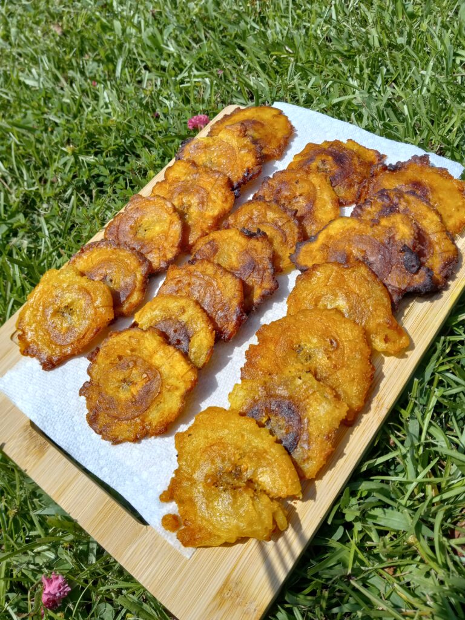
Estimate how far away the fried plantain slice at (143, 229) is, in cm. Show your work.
Edges: (122, 209), (179, 252)
Actual size ≈ 4.7 cm
Apparent size = √((179 − 122)² + (252 − 209)²) = 71 px
Focal length ≈ 480 px
Distance from the camera = focal length × actual size / apparent size = 480 × 4.7 / 71 = 31.8 cm
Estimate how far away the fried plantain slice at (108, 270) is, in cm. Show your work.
Edges: (84, 246), (138, 307)
Actual size ≈ 5.1 cm
Apparent size = √((138 − 84)² + (307 − 246)²) = 81 px
Distance from the camera = focal length × actual size / apparent size = 480 × 5.1 / 81 = 30.2 cm
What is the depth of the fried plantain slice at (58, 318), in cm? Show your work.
Edges: (101, 282), (40, 365)
Actual size ≈ 6.2 cm
Apparent size = √((101 − 40)² + (365 − 282)²) = 103 px
Distance from the camera = focal length × actual size / apparent size = 480 × 6.2 / 103 = 28.9 cm
